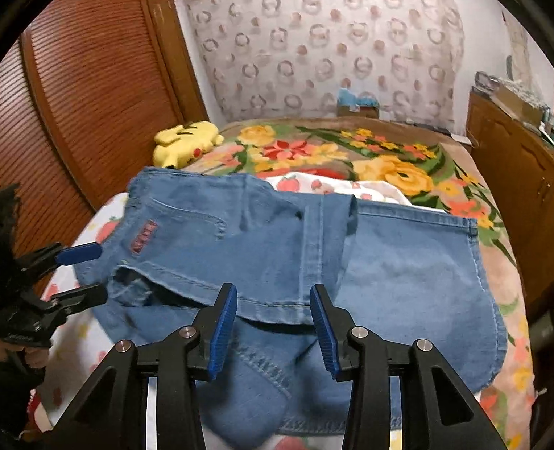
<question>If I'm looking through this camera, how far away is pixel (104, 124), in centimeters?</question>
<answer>67.9 cm</answer>
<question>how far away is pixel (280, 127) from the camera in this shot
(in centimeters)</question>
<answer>114.7 cm</answer>
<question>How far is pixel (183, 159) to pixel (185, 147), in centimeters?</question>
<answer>6.2 cm</answer>
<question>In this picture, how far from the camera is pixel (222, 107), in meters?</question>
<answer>1.967 m</answer>
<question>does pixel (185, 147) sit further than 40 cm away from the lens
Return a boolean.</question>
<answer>true</answer>
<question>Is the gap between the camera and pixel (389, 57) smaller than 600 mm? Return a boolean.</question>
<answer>false</answer>
